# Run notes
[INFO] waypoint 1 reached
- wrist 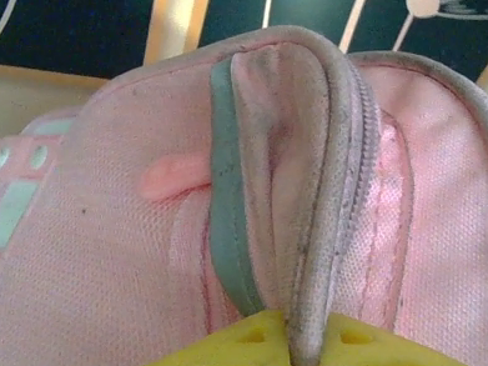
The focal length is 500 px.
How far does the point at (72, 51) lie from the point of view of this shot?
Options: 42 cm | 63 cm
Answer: 42 cm
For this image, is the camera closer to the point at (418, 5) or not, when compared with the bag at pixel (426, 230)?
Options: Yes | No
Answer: No
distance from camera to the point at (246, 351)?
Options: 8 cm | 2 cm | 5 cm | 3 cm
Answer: 8 cm
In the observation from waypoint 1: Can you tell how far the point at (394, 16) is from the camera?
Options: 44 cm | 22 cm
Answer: 44 cm
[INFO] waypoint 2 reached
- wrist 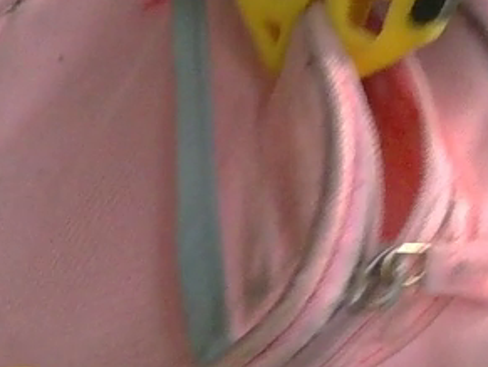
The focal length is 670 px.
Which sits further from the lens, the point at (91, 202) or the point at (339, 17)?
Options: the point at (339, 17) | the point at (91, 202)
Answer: the point at (91, 202)
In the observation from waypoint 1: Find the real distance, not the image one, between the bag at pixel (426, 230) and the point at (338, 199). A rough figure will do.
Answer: 3 cm.
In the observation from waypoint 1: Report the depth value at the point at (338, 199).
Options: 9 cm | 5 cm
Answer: 9 cm
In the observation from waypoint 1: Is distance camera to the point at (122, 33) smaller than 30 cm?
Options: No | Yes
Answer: No
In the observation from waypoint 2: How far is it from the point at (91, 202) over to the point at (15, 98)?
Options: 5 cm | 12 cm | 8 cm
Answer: 8 cm
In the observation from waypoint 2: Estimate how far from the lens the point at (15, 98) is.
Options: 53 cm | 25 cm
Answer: 25 cm
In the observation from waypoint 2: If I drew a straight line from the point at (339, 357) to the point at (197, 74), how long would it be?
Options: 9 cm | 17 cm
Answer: 9 cm
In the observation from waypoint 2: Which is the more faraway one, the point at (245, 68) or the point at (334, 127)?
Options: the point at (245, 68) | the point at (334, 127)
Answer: the point at (245, 68)
